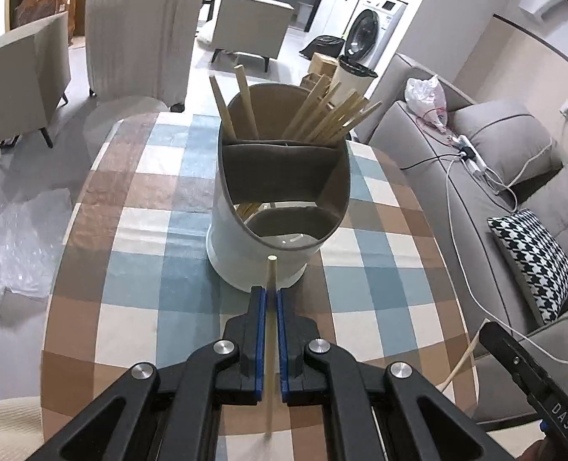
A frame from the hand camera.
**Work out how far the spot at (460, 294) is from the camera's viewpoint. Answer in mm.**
Looks like 549 millimetres.

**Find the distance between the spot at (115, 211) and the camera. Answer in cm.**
Roughly 27 centimetres from the viewpoint.

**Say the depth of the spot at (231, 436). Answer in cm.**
Somewhere near 18 centimetres.

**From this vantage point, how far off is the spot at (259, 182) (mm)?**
210 millimetres from the camera.

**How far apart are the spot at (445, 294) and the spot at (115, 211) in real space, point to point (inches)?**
Approximately 20 inches.

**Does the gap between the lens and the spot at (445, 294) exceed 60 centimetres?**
Nope

